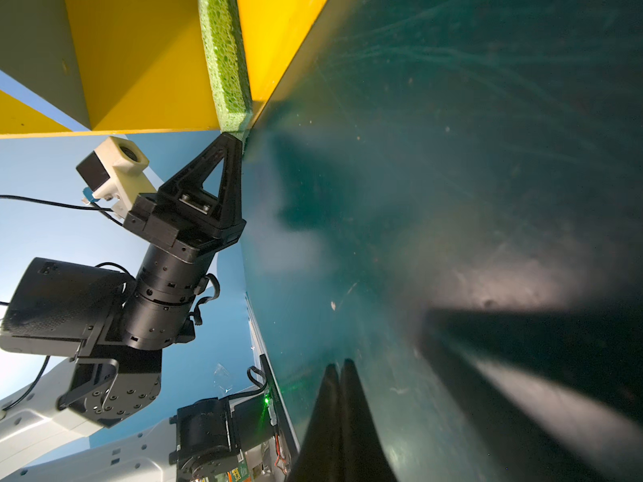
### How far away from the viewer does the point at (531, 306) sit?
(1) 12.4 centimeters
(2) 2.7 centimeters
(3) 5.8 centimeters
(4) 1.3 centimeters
(3) 5.8 centimeters

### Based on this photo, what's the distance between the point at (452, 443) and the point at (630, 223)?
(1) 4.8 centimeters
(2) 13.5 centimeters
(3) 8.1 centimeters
(3) 8.1 centimeters

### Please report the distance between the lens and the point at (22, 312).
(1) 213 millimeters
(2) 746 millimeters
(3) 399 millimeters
(1) 213 millimeters

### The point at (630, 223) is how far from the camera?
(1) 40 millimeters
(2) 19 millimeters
(1) 40 millimeters

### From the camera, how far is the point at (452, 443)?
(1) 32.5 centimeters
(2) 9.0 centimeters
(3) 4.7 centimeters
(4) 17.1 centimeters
(2) 9.0 centimeters

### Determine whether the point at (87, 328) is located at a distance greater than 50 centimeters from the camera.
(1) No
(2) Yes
(1) No

